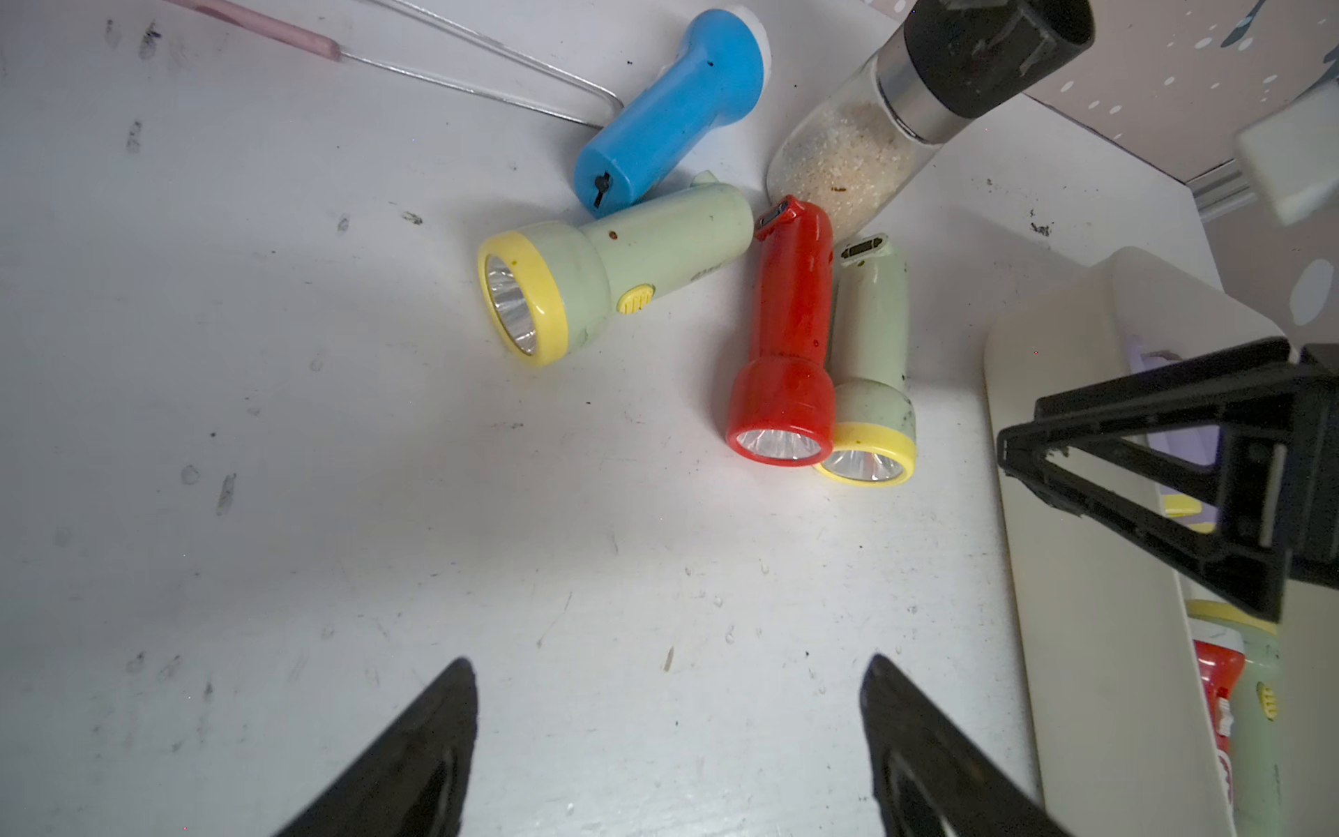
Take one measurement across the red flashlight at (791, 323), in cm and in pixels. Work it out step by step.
Real span ~ 12.1 cm
Edges: (777, 465), (804, 202)
Apparent span = sqrt((804 - 777)**2 + (465 - 202)**2) = 264 px
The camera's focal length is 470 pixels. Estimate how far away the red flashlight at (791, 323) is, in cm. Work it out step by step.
Distance from the camera = focal length * real span / apparent span = 470 * 12.1 / 264 = 21.5 cm
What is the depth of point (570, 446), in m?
0.189
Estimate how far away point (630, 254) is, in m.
0.177
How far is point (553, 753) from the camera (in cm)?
16.2
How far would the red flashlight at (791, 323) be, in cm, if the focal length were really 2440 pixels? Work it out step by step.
Distance from the camera = focal length * real span / apparent span = 2440 * 12.1 / 264 = 111.8 cm
